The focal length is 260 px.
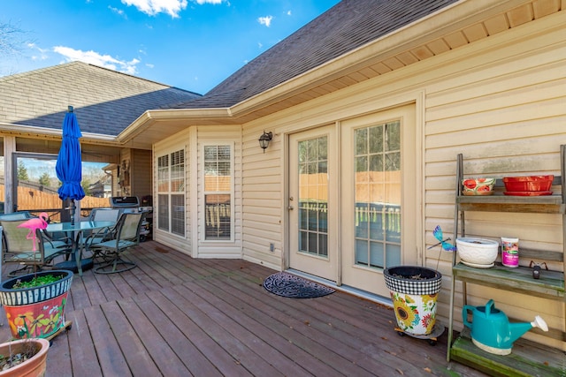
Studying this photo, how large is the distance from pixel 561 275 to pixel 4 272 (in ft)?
21.4

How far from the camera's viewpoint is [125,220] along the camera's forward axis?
3.92m

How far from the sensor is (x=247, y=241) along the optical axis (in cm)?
454

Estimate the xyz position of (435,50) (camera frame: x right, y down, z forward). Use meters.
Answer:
(1.33, -1.20, 2.31)

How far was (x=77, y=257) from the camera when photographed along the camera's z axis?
12.7 ft

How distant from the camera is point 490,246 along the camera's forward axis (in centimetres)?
182

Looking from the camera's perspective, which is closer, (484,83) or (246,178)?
(484,83)

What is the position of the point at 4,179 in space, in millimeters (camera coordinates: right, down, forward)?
(-5531, -176, 5266)

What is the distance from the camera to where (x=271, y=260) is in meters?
4.07

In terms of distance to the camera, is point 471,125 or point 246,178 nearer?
point 471,125

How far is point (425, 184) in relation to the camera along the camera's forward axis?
97.2 inches

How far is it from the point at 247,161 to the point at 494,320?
12.1 feet

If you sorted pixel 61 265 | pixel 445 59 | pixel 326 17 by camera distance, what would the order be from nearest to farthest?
pixel 445 59, pixel 61 265, pixel 326 17

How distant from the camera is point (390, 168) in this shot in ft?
9.19

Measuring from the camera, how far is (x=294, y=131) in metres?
3.78

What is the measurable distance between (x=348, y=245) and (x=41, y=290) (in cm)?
286

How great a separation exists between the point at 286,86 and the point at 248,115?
1085 millimetres

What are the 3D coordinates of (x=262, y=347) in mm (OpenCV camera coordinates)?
(-159, 1219, 2027)

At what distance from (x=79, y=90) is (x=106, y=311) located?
655 cm

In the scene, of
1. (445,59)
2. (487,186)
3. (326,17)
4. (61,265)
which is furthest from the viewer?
(326,17)

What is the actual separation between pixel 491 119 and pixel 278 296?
2624 mm

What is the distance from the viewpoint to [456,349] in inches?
71.6

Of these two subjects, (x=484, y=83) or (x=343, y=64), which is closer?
(x=484, y=83)
